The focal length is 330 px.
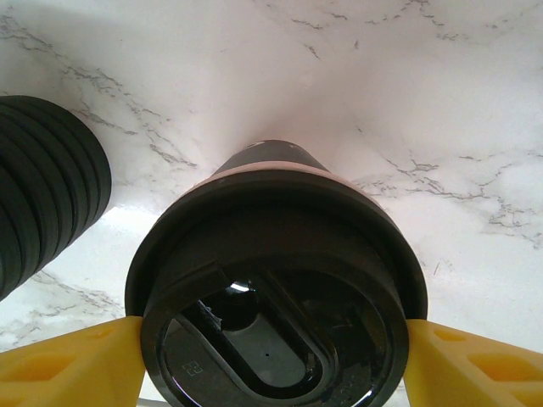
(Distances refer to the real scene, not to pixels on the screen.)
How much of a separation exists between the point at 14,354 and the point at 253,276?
52mm

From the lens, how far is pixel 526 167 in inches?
8.17

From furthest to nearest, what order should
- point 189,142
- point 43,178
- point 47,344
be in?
point 189,142
point 43,178
point 47,344

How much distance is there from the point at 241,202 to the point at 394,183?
0.152m

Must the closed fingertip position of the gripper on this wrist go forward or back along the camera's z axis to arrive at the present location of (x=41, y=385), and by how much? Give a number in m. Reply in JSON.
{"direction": "back", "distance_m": 0.034}

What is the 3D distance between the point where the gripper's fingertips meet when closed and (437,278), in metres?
0.187

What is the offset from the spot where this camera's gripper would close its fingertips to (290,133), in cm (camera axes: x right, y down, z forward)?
(1.1, -7.9, 10.5)

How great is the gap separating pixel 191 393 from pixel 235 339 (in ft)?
0.086

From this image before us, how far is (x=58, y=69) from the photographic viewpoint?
18.4cm

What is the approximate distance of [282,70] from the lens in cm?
18.6

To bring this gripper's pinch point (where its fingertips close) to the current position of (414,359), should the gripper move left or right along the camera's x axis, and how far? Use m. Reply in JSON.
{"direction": "right", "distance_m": 0.035}

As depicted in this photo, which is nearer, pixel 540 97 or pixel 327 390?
pixel 327 390

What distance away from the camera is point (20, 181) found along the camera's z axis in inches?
5.49

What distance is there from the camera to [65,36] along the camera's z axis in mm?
178

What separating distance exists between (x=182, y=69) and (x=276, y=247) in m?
0.149

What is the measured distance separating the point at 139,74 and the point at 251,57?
0.207ft

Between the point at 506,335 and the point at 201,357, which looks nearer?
the point at 201,357

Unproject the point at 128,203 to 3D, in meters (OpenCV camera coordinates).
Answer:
(-0.091, -0.002, 0.213)

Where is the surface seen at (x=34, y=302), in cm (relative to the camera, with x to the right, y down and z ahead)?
(-17.2, 7.0, 24.0)

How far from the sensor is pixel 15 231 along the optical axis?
135 mm

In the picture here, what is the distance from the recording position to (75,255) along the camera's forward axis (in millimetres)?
226

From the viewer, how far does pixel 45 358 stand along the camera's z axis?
0.231ft

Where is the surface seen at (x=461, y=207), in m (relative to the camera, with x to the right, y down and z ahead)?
(0.125, 0.001, 0.217)

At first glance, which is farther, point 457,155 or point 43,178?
point 457,155

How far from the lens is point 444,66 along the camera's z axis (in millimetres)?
186

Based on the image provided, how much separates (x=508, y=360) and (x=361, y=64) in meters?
0.160

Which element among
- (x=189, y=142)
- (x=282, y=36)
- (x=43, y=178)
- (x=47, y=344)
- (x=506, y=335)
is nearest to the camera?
(x=47, y=344)
